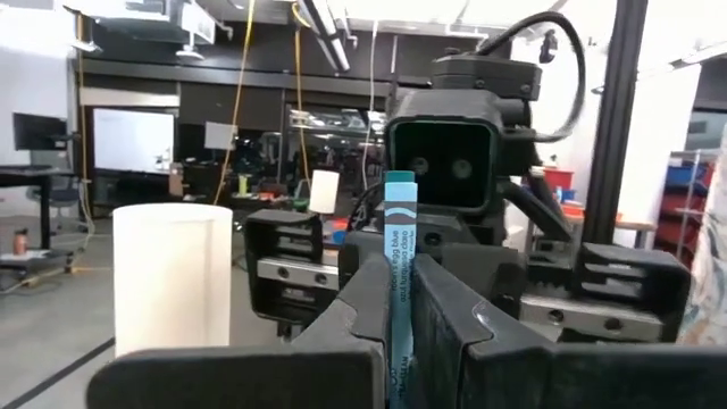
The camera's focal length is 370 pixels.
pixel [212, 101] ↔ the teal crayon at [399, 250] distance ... 4064 mm.
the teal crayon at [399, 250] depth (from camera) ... 103 mm.
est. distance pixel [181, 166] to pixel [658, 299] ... 3877 mm.
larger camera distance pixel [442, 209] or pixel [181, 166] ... Pixel [181, 166].
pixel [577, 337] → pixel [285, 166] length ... 3675 mm.
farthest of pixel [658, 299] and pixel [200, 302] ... Pixel [200, 302].
